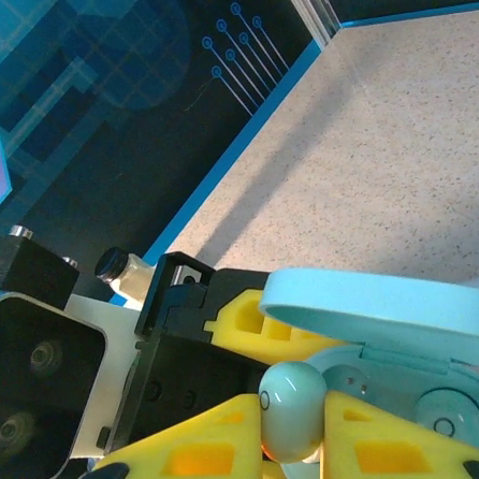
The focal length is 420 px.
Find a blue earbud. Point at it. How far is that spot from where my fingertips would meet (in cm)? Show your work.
Where the fingertips would meet: at (293, 418), depth ≈ 9.3 cm
Blue earbud: at (291, 387), depth ≈ 8.4 cm
Forward = object depth − fingertip depth = 8.4 − 9.3 = -0.9 cm
Right of the fingertips ≈ -0.1 cm
Down from the fingertips ≈ -1.0 cm
Distance = √(forward² + right² + down²) = √((-0.9)² + (-0.1)² + (-1.0)²) = 1.3 cm
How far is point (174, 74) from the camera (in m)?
0.63
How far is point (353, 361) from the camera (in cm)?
10.3
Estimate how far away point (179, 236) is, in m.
0.64
